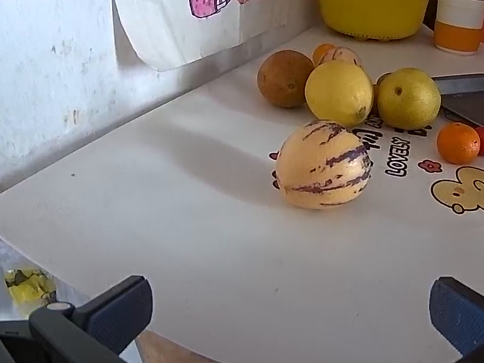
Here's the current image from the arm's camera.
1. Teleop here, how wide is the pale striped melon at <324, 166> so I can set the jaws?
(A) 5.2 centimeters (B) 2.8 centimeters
(A)
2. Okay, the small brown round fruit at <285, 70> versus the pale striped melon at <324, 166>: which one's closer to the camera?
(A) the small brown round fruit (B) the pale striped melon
(B)
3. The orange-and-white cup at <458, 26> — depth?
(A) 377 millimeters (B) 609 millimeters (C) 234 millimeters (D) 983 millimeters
(B)
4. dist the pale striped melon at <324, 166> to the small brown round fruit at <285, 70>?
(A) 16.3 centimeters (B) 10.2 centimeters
(A)
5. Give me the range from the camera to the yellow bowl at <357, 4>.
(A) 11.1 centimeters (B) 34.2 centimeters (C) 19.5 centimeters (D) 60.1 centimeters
(D)
